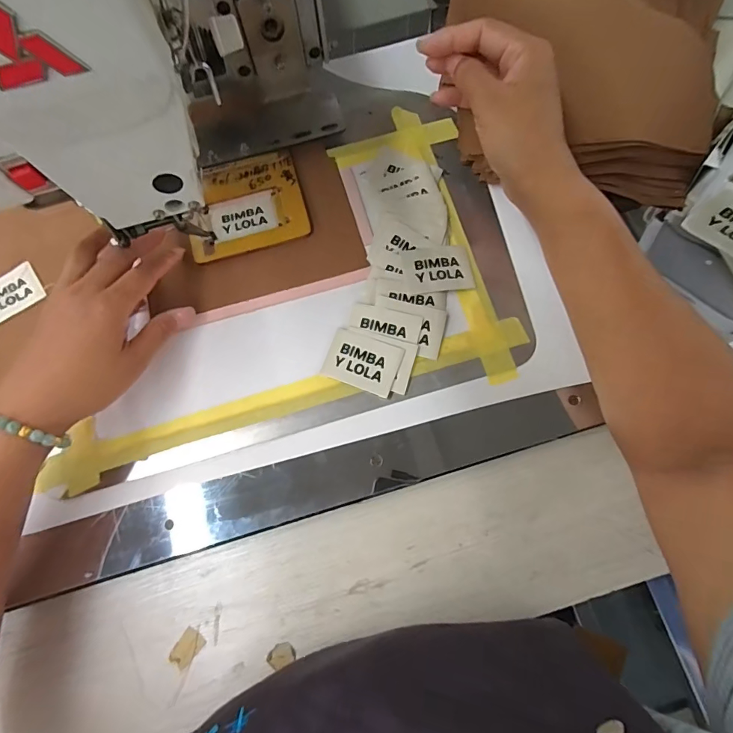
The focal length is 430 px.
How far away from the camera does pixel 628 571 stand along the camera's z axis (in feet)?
1.019

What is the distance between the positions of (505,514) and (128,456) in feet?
0.971

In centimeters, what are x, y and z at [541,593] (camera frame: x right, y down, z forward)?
(12.7, 16.5, 31.2)

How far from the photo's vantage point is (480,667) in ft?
0.756

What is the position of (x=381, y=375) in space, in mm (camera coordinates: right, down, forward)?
(12, 7, 338)

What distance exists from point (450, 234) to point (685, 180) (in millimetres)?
205

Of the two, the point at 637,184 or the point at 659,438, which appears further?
the point at 637,184

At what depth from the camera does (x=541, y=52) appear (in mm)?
282

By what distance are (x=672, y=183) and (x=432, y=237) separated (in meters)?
0.212

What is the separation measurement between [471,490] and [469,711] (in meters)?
0.148

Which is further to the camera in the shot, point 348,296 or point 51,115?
point 348,296

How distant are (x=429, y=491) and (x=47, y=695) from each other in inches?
12.46

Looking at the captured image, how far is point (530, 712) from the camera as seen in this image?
0.200 m

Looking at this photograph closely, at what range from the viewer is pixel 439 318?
0.350 metres

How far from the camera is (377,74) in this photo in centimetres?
42.2

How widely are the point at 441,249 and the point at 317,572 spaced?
277mm

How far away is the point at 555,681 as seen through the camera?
0.696 ft

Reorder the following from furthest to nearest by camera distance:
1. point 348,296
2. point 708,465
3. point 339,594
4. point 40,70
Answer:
point 348,296
point 339,594
point 708,465
point 40,70

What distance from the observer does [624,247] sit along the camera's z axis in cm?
28.3

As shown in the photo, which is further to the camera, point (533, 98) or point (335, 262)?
point (335, 262)

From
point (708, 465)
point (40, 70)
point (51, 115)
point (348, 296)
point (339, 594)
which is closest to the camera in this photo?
point (40, 70)

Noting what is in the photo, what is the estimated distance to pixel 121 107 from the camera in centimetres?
21.0

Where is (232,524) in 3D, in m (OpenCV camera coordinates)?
(-0.099, 0.117, 0.318)
